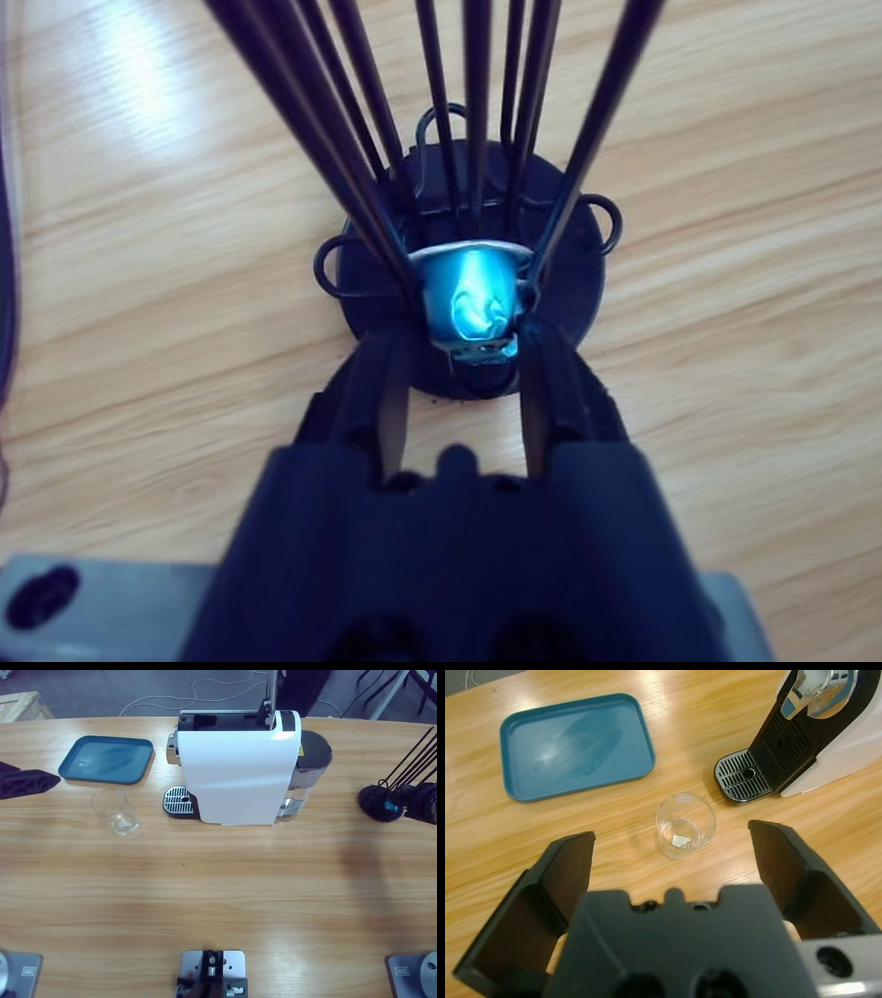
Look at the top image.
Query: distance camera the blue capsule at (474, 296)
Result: I'd estimate 102 millimetres.
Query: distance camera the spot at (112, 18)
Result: I'd estimate 226 millimetres.
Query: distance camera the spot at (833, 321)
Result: I'd estimate 169 millimetres.
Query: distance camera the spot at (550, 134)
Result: I'd estimate 194 millimetres.
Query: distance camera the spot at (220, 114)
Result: I'd estimate 210 millimetres.
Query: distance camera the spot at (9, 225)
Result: I'd estimate 207 millimetres.
